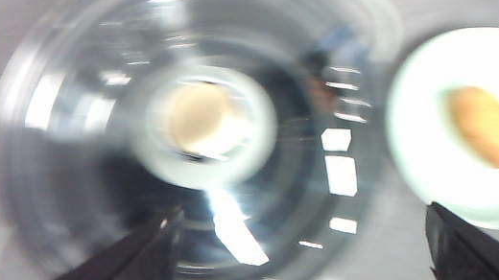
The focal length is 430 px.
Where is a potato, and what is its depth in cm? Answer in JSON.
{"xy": [486, 127], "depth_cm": 40.9}
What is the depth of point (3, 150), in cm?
26.2
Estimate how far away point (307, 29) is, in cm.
31.6
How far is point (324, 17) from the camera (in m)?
0.31
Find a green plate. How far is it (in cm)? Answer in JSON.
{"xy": [423, 103], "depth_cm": 46.2}
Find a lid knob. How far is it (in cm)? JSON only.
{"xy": [198, 123], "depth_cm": 22.5}
